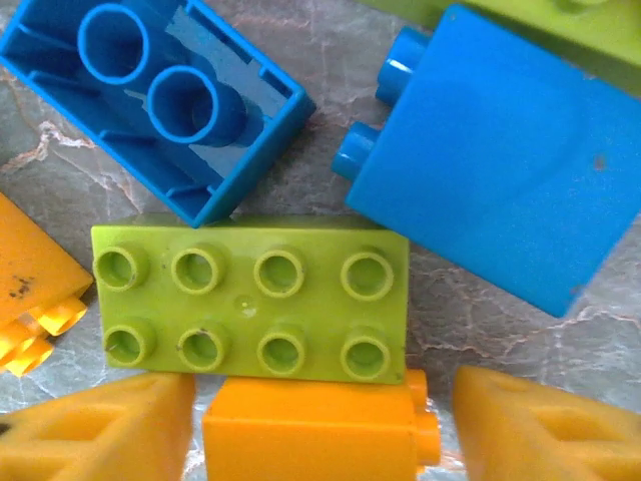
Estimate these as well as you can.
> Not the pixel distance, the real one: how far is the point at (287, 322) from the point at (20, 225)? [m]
0.073 m
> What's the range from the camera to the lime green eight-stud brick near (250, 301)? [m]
0.076 m
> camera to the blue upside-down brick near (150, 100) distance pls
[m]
0.069 m
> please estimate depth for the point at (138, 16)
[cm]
6.8 cm
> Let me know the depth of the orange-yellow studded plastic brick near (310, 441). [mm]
67 mm
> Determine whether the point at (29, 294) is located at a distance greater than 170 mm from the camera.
No
